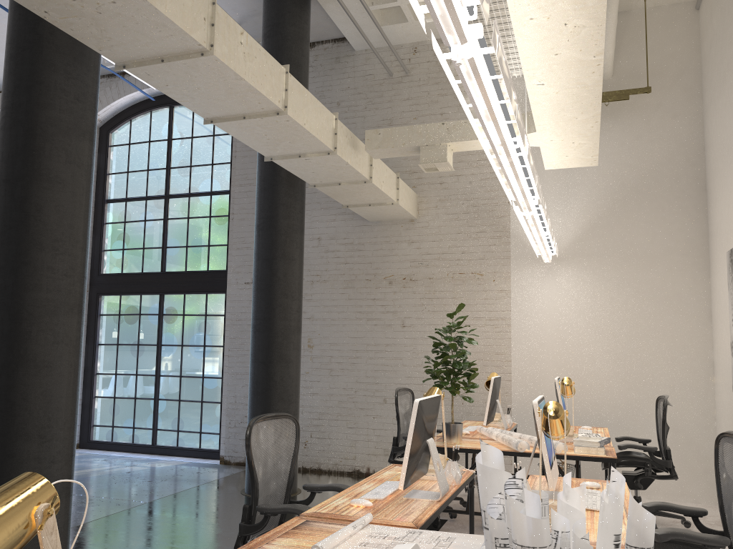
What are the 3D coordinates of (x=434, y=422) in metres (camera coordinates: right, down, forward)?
(0.34, 0.70, 3.20)

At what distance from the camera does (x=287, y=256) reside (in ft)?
21.3

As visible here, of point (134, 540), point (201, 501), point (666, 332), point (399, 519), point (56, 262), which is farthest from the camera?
point (666, 332)

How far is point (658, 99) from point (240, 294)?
212 inches

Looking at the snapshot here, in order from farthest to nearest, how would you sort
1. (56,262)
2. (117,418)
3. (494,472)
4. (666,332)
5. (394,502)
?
1. (117,418)
2. (666,332)
3. (56,262)
4. (394,502)
5. (494,472)

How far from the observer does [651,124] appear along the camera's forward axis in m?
6.76

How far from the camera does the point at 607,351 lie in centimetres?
666

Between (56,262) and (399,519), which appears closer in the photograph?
(399,519)

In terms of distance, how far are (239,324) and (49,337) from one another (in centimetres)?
458

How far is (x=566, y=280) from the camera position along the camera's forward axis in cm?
687

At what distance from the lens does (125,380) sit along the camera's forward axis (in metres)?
9.00

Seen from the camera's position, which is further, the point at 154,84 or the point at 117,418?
the point at 117,418

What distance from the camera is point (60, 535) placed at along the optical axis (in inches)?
140

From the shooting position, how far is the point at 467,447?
4.62m

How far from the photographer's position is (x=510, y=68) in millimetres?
7123

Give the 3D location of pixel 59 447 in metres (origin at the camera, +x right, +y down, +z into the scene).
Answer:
(-1.73, 0.92, 3.56)

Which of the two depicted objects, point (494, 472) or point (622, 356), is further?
point (622, 356)

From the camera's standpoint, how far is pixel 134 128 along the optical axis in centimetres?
942

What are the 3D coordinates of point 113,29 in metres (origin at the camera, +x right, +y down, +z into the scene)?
(-1.26, -1.27, 3.16)

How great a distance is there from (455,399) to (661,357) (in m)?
2.18

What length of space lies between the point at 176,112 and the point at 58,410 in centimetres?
657

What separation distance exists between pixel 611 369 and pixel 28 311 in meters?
5.46

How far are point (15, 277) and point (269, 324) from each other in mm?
3081
